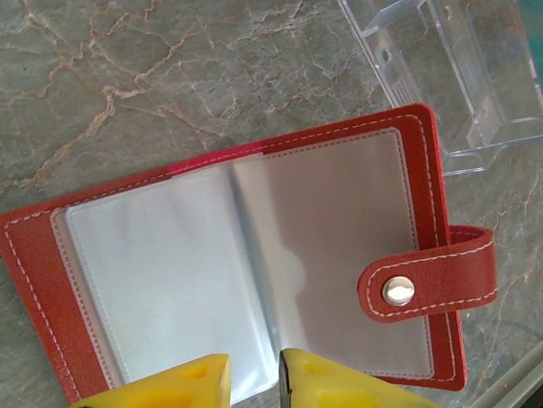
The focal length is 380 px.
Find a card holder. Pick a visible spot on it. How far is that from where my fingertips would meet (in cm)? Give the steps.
Where the fingertips would meet: at (254, 369), depth ≈ 9.4 cm
Card holder: at (236, 277), depth ≈ 14.6 cm
Ahead = object depth - fingertip depth = 14.6 - 9.4 = 5.2 cm
Right of the fingertips ≈ -0.7 cm
Down from the fingertips ≈ -1.6 cm
Distance = sqrt(ahead^2 + right^2 + down^2) = sqrt(5.2^2 + (-0.7)^2 + (-1.6)^2) = 5.5 cm
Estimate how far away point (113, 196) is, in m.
0.121
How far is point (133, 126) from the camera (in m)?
0.132
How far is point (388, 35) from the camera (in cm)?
20.0
